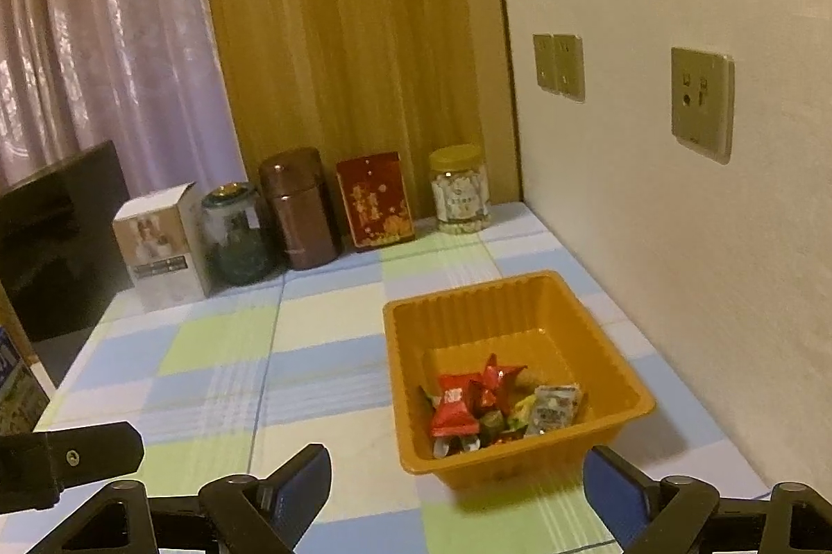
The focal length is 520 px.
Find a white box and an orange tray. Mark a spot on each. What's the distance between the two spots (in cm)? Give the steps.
White box: at (155, 226), depth ≈ 74.8 cm
Orange tray: at (529, 320), depth ≈ 63.3 cm
Gap across the image ≈ 61.1 cm
Depth gap = 74.8 − 63.3 = 11.5 cm
Straight-line distance = √(gap across the image² + depth gap²) = √(61.1² + 11.5²) = 62.2 cm
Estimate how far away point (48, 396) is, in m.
1.00
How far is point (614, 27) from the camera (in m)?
0.48
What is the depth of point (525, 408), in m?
0.49
